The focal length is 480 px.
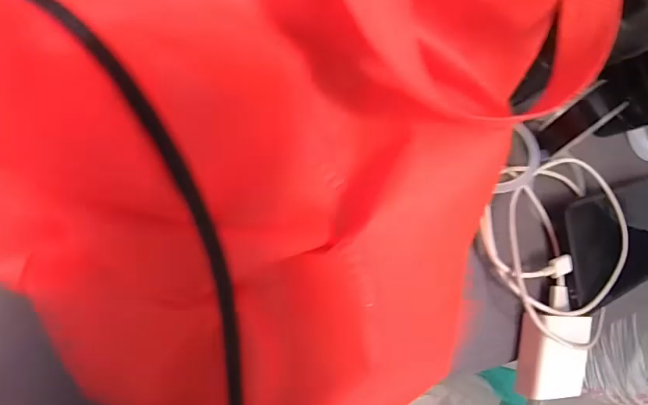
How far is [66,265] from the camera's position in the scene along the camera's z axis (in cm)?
12.0

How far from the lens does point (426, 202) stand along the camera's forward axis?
0.574 feet

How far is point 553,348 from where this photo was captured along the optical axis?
27.2 centimetres

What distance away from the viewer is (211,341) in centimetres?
14.4

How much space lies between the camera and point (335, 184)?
0.196 meters

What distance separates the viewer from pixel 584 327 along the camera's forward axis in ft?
0.924

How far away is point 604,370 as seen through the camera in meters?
0.890
